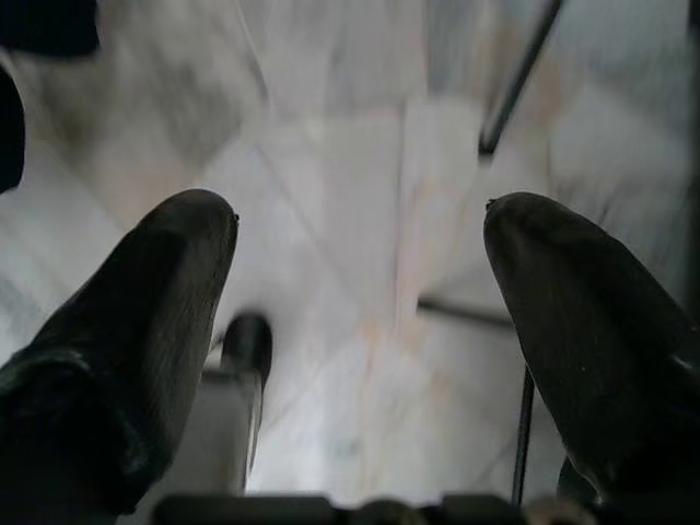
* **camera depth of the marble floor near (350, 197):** 25 in
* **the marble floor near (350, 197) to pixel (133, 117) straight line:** 12 in
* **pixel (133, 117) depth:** 24 in
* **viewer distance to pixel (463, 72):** 25 in
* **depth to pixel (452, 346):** 25 in
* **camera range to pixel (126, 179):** 24 in
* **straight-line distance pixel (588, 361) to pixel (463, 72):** 25 in
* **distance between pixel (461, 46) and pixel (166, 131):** 17 in
